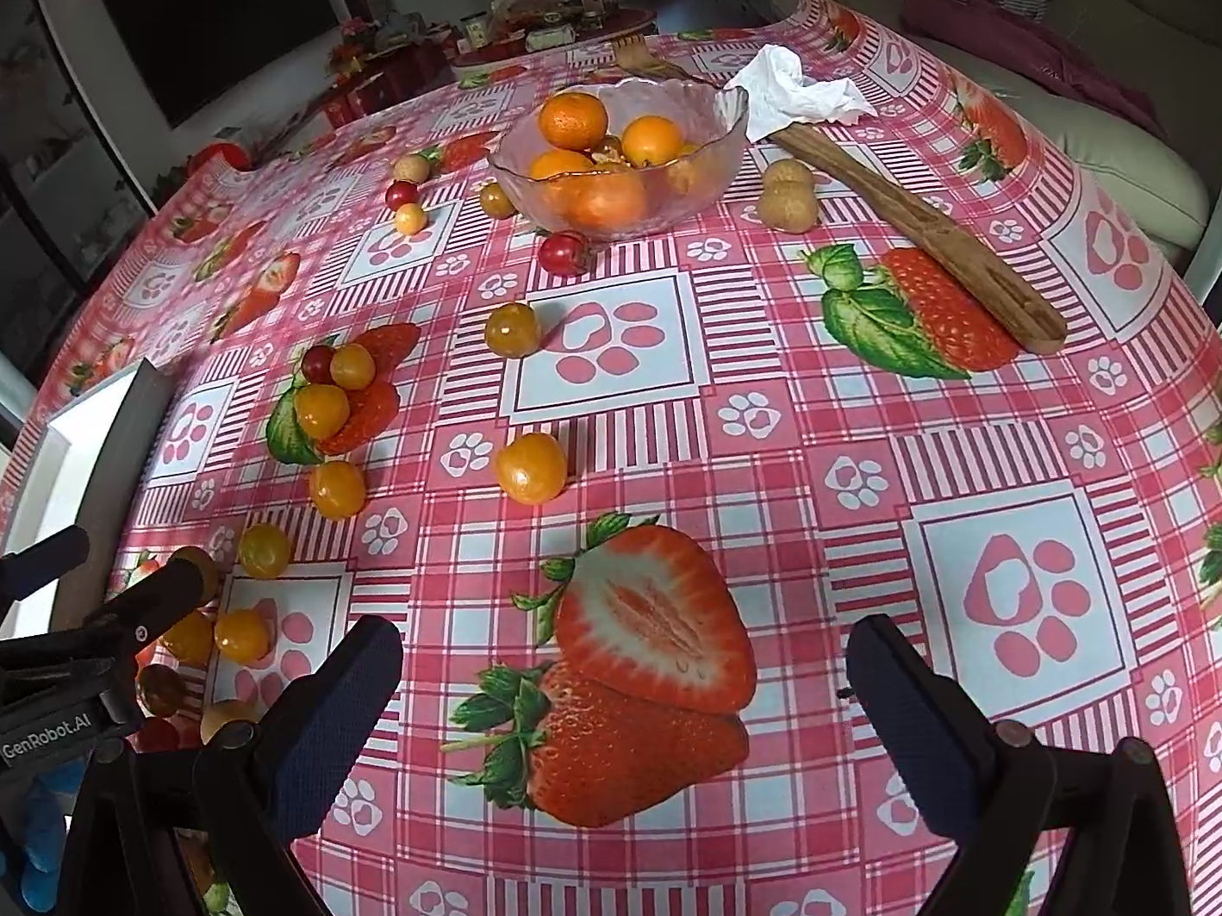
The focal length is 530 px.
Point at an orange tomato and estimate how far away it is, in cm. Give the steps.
Location: (532, 466)
Edge pixels: (500, 486), (564, 453)
Apparent size = √((564 - 500)² + (486 - 453)²) = 72 px
Actual size ≈ 2.2 cm
Distance from the camera = focal length × actual size / apparent size = 530 × 2.2 / 72 = 16.2 cm
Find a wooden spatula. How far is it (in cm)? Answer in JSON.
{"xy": [1030, 318], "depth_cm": 15.7}
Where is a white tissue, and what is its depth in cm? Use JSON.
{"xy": [776, 84], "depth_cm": 24.9}
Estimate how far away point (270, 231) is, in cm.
37.1
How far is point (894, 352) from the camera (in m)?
0.171
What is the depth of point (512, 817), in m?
0.117
